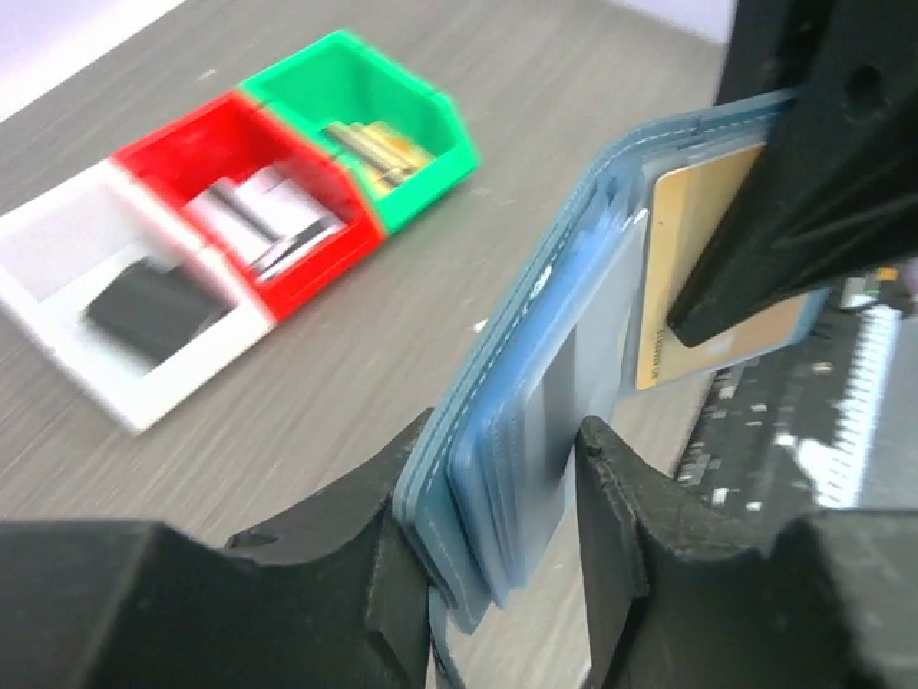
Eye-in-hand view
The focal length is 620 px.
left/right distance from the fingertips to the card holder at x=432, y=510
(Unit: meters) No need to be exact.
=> left 0.01m
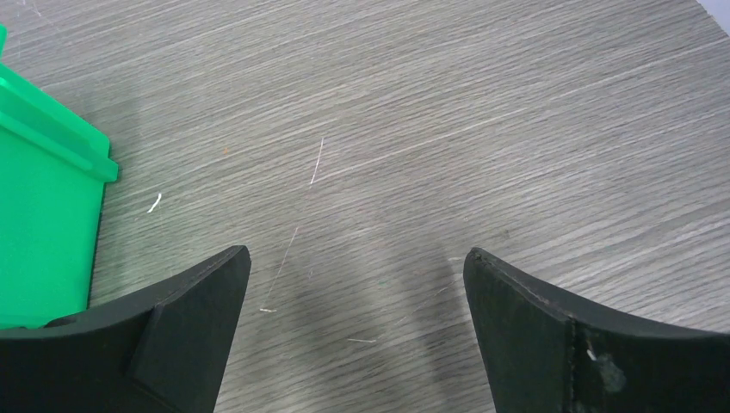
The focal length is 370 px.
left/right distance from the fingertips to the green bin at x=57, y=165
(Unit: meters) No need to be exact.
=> left 0.14m
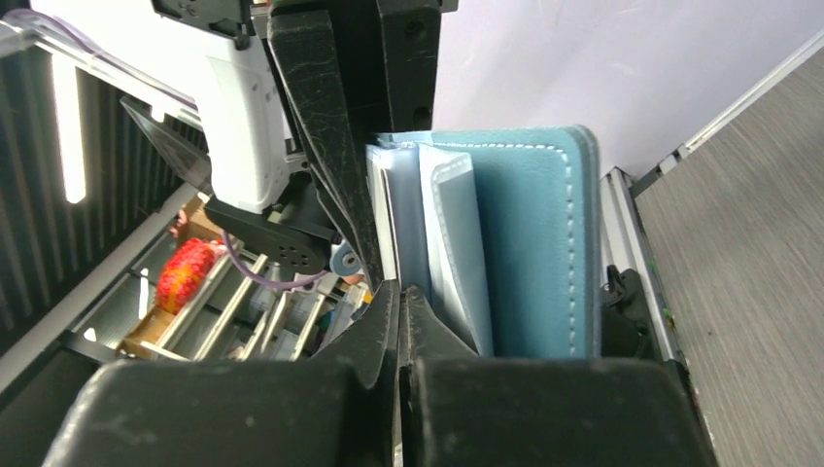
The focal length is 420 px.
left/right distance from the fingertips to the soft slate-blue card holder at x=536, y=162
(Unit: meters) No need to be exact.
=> right 0.03m
